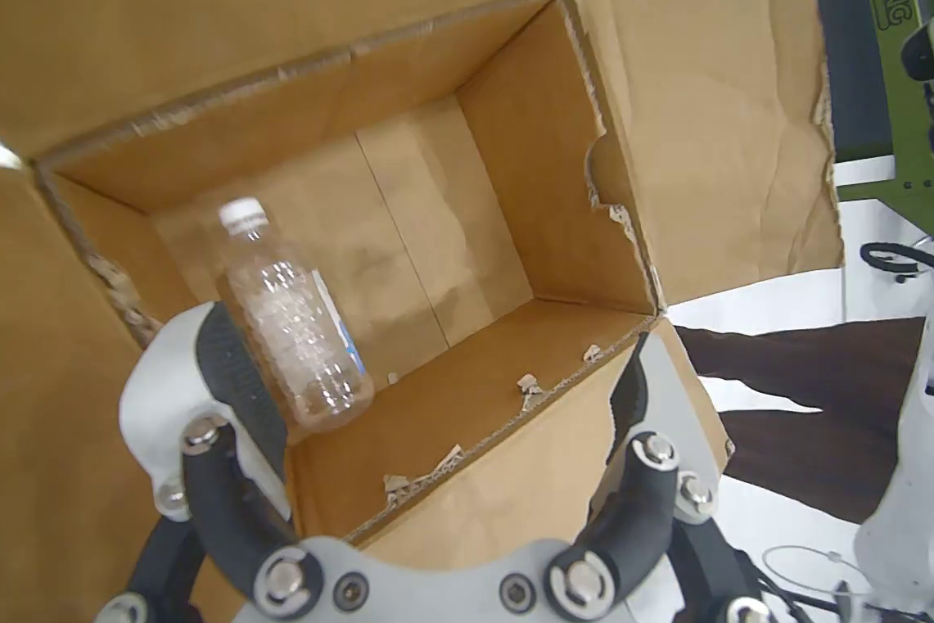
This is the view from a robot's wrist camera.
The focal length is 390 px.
If the bottle were picked up and set down at the cardboard box located at (503, 167), it would have traveled across the image to the right.
Along the image's vertical axis, the cardboard box located at (503, 167) is displaced from the bottle in this direction: up.
